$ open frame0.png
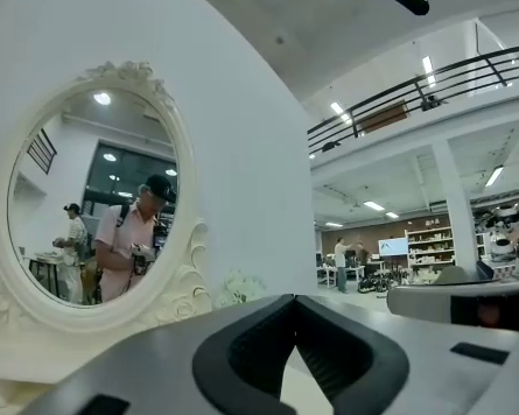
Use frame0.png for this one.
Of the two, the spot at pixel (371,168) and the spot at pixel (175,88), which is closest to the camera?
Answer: The spot at pixel (175,88)
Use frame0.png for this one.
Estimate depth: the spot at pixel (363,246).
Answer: About 494 cm
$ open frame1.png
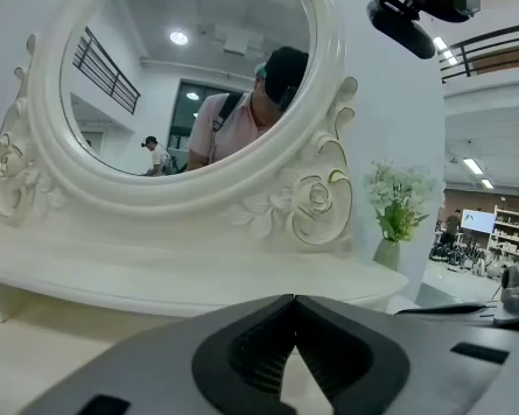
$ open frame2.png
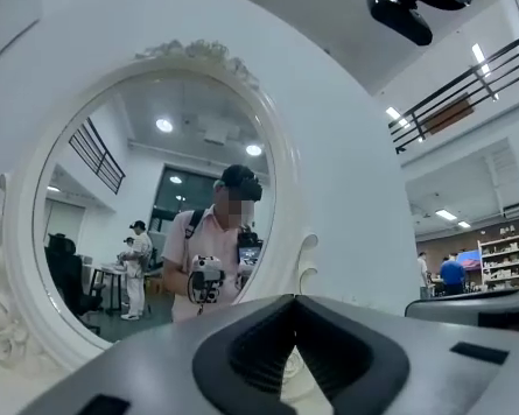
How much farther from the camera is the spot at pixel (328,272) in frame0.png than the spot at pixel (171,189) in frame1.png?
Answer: 484 cm
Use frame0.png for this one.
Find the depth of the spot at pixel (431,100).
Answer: About 165 cm
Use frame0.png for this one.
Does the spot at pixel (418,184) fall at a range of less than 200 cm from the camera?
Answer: No
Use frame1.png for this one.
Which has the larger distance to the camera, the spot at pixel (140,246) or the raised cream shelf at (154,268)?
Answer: The spot at pixel (140,246)
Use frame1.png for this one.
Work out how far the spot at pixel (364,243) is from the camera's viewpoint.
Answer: About 33 cm
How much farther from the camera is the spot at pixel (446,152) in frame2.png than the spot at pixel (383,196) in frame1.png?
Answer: 127 cm
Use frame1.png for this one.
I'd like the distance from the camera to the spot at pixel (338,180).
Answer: About 27 cm
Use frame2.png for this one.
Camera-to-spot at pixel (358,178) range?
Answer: About 48 cm
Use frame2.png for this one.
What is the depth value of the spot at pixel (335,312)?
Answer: About 8 cm
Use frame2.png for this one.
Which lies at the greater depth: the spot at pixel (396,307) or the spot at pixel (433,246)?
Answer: The spot at pixel (433,246)
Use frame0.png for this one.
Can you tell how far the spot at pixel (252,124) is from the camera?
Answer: About 74 cm
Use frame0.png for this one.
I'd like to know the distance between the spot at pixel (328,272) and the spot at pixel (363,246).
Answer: About 142 cm
